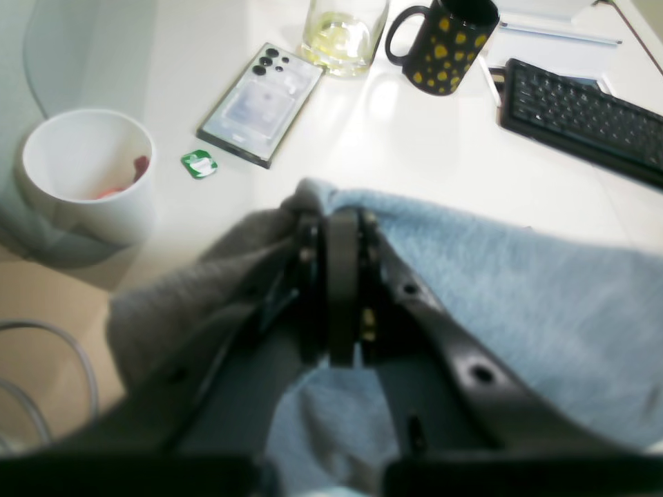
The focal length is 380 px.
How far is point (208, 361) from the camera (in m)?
0.06
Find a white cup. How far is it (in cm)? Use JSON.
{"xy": [86, 172], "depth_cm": 29.2}
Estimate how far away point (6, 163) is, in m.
0.24
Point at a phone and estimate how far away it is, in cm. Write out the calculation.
Position in the image: (262, 103)
Endpoints: (232, 86), (292, 122)
Size in pixels = sqrt((292 - 232)**2 + (122 - 86)**2) = 70 px
True size ~ 7.9 cm
Depth = focal length * true size / size in pixels = 380 * 7.9 / 70 = 42.9 cm
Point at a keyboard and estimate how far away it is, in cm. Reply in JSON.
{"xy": [632, 137], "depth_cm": 52.2}
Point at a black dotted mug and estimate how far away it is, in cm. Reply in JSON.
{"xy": [445, 44], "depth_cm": 43.2}
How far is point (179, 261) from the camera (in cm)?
32.7
